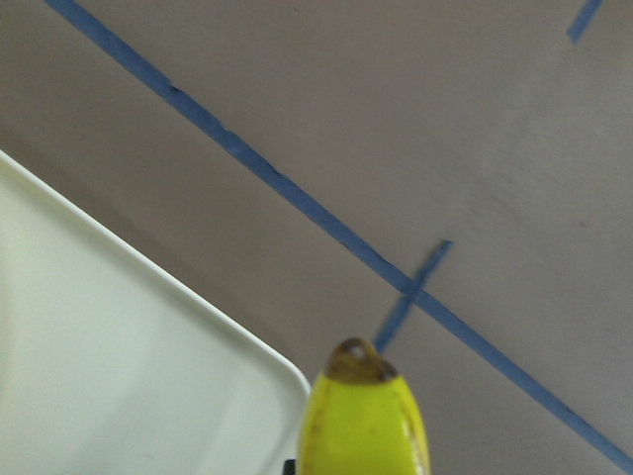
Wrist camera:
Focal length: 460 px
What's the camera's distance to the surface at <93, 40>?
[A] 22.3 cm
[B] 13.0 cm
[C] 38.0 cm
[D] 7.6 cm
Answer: [A]
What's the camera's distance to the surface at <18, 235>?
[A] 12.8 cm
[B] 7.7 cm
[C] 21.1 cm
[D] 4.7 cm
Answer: [C]
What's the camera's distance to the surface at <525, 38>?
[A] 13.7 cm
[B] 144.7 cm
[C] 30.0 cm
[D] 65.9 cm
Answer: [C]
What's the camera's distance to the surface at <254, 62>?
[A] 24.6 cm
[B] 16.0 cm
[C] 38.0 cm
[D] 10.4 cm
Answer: [A]
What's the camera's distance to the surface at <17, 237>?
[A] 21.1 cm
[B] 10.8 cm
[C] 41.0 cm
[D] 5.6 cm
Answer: [A]
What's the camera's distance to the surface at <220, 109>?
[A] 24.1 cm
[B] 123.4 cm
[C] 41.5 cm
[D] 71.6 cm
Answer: [A]
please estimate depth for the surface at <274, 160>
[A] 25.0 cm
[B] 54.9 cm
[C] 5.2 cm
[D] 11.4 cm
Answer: [A]
